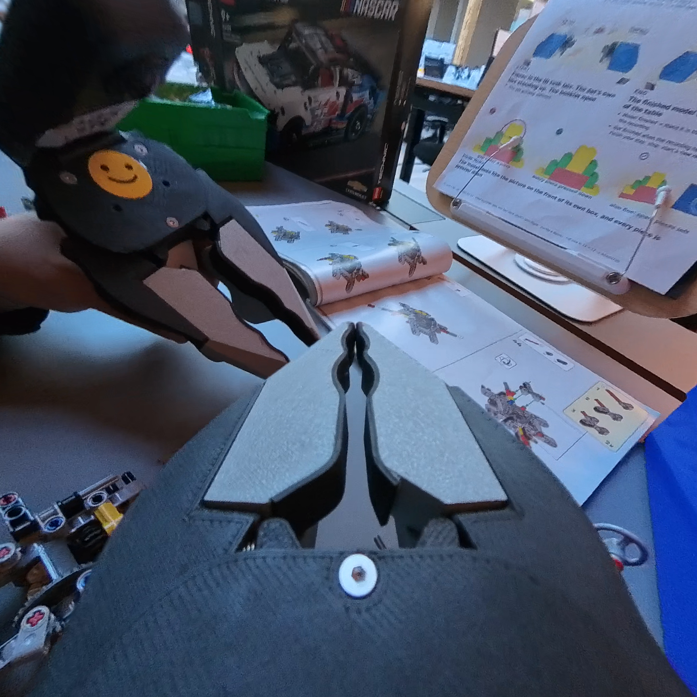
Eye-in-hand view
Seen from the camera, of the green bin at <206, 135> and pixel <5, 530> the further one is the green bin at <206, 135>.
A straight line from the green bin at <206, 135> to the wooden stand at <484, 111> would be 39.5 cm long.
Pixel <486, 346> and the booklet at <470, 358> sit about 3.0 cm from each other.
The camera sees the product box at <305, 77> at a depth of 53.8 cm.
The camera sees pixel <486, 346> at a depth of 30.9 cm.
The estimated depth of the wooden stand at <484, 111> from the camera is 39.8 cm.
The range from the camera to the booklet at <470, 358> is 29.3 cm.
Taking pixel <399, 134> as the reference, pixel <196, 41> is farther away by 10.6 cm.
